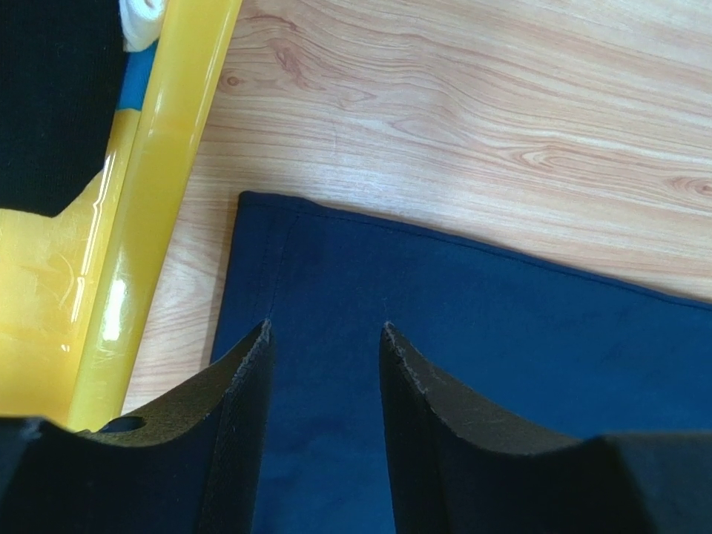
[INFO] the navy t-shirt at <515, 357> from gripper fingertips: 11.7 centimeters
